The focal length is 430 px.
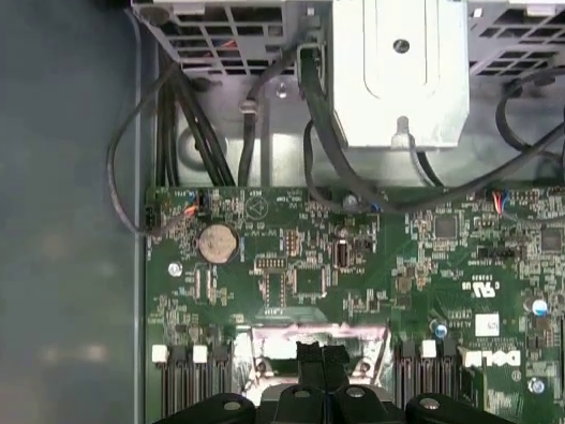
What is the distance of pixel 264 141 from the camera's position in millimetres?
247

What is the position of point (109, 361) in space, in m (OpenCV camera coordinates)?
(-0.079, 0.068, 0.197)

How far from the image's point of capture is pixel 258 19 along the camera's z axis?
168 mm

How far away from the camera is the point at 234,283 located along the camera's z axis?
0.23 meters

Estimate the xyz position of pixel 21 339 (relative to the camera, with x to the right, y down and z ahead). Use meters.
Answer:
(-0.082, 0.040, 0.136)

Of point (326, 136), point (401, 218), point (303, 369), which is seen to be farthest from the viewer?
point (401, 218)

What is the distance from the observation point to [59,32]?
0.513 feet

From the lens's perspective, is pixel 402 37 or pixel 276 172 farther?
pixel 276 172

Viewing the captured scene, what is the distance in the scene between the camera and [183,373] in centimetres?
22.9

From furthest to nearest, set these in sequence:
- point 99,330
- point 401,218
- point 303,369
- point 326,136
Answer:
point 401,218 → point 99,330 → point 326,136 → point 303,369

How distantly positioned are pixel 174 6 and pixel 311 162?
0.10 metres

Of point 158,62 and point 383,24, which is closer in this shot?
point 383,24

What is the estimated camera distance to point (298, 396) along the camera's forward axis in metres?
0.11

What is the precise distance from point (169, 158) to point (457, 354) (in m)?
0.19

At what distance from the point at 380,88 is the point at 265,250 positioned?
0.377 feet

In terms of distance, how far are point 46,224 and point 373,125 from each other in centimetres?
11.9

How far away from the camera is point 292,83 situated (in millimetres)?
242

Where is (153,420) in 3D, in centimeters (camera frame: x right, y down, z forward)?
(-6.9, 11.2, 23.2)

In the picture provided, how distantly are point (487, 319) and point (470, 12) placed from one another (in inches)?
6.21

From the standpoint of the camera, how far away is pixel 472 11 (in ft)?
0.51

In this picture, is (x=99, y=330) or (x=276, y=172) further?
(x=276, y=172)

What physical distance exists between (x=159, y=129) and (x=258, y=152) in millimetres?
60

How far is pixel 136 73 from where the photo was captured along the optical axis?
226 mm
